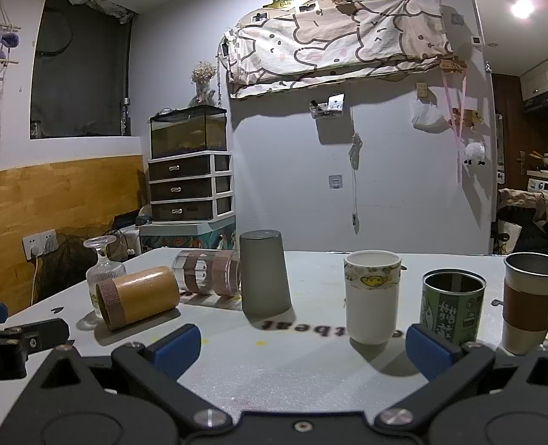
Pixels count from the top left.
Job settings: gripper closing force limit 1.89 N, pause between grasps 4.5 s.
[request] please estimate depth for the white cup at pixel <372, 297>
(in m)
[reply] In this image, the depth of the white cup at pixel <372, 297> is roughly 0.312 metres.
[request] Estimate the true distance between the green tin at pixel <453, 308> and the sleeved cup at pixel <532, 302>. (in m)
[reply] The straight-line distance between the green tin at pixel <453, 308> and the sleeved cup at pixel <532, 302> is 0.089 metres.
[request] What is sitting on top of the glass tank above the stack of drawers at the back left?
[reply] It is a vase holding a bunch of dried-looking flowers.
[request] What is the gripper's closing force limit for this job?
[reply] 1.89 N
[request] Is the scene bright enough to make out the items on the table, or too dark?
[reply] Bright enough
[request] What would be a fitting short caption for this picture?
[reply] Gripper facing cups on a white tabletop
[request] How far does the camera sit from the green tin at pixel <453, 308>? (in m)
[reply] The camera is separated from the green tin at pixel <453, 308> by 0.267 metres.
